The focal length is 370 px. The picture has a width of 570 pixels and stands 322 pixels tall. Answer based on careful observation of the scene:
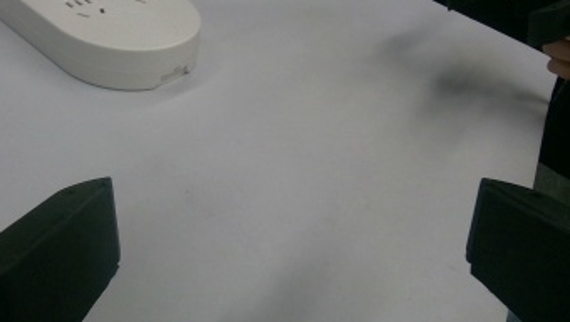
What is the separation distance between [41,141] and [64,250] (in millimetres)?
147

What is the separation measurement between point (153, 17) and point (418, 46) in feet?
0.946

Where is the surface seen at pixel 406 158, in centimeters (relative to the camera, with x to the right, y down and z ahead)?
(8.5, -0.2, 26.4)

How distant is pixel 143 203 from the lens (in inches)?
6.87

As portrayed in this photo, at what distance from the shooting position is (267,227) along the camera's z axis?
188mm

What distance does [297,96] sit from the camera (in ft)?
0.906

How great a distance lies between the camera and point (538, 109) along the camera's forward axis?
0.382 meters

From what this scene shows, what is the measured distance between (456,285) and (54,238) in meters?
0.198

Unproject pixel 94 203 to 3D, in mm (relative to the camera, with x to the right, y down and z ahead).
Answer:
(-40, 9, 73)

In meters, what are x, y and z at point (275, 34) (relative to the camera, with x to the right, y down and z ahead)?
(-0.009, -0.115, 0.334)

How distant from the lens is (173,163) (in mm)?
197

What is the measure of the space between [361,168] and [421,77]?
0.538 ft

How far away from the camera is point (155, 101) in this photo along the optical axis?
0.741 feet

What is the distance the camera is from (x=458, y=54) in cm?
42.3

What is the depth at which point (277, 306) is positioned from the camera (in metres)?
0.161

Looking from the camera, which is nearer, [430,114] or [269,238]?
[269,238]

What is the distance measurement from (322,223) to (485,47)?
38.2 centimetres

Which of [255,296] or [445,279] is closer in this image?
[255,296]

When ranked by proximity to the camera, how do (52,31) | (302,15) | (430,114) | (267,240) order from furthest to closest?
(302,15), (430,114), (52,31), (267,240)

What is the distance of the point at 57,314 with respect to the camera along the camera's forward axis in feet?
0.205

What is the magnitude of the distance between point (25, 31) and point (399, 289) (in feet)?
0.886

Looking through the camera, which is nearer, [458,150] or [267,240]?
[267,240]

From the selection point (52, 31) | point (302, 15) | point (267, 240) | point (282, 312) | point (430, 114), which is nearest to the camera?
point (282, 312)
